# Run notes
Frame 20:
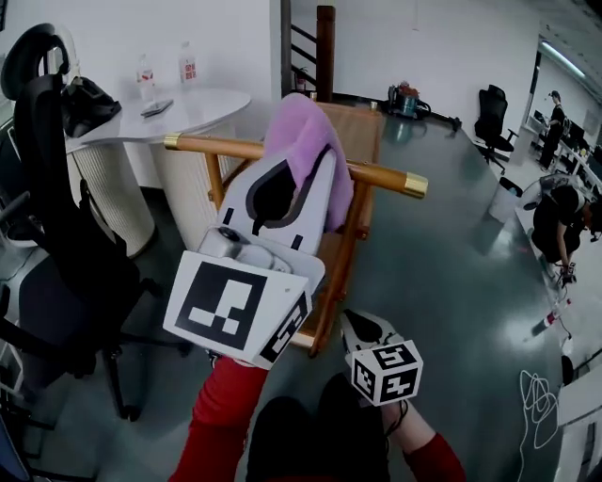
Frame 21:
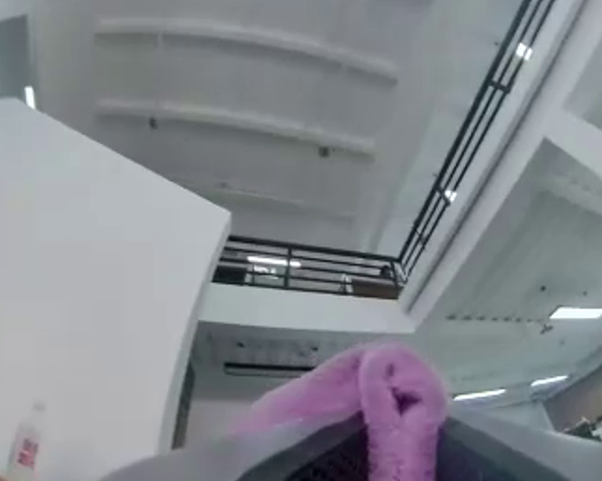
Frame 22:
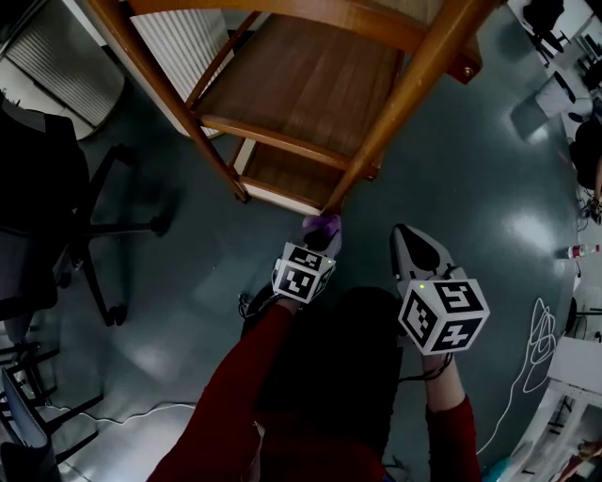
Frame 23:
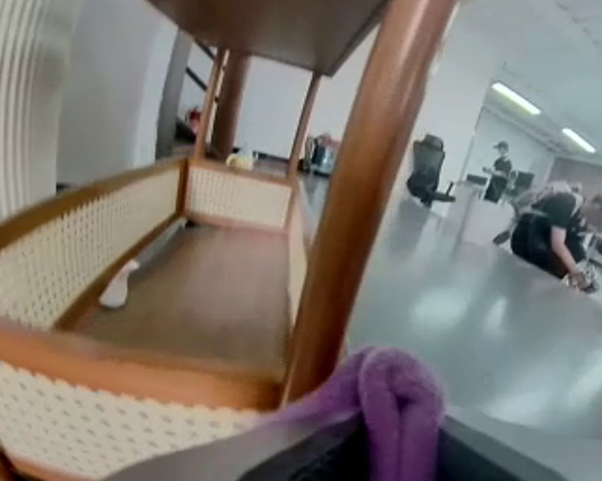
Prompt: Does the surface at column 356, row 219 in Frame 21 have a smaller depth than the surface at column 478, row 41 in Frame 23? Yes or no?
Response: No

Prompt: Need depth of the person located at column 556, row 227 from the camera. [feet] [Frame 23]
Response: 4.3 feet

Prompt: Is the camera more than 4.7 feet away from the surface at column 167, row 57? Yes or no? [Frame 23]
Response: No

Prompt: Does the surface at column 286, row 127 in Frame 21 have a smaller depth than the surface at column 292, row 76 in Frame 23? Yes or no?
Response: No

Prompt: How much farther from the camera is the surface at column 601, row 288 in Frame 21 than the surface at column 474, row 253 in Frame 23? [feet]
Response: 3.8 feet

